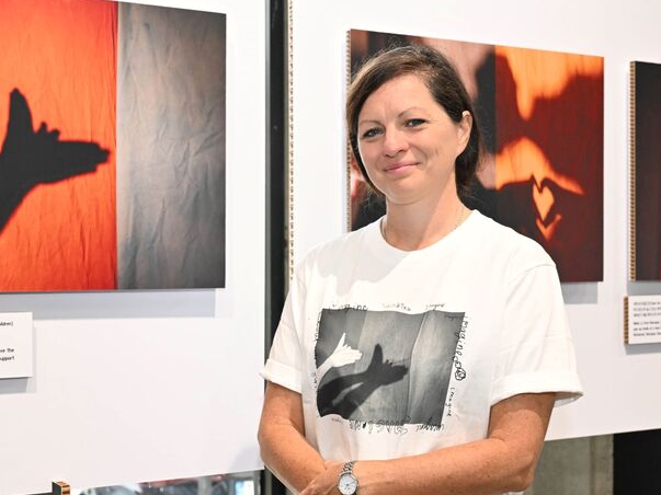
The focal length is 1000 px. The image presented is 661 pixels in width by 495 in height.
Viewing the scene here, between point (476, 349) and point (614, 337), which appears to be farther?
point (614, 337)

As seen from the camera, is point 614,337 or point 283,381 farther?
point 614,337

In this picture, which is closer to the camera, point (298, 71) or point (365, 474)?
point (365, 474)

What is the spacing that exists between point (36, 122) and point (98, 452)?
0.76 meters

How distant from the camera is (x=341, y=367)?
1694mm

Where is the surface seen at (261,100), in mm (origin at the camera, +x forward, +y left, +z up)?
(2490, 173, 368)

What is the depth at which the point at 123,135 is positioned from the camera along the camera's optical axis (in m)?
2.30

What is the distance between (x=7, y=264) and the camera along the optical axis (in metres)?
2.16

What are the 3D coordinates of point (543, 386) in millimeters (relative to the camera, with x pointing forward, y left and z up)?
(1583, -337, -220)

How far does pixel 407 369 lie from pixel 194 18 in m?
1.15

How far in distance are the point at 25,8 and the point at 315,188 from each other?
818mm

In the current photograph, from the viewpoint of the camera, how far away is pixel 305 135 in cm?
254

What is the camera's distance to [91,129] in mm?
2262

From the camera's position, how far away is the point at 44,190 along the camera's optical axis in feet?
7.23

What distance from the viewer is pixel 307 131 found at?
2.54m

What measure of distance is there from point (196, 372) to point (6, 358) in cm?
46

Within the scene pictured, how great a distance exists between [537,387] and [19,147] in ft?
4.13

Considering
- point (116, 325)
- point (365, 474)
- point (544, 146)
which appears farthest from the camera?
point (544, 146)

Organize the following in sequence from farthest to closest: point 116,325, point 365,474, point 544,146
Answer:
point 544,146, point 116,325, point 365,474

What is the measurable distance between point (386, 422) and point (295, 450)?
7.0 inches

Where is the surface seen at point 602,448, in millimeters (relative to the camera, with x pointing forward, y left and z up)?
(3708, -1009, -747)

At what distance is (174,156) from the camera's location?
236cm

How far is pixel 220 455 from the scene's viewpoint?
7.93ft
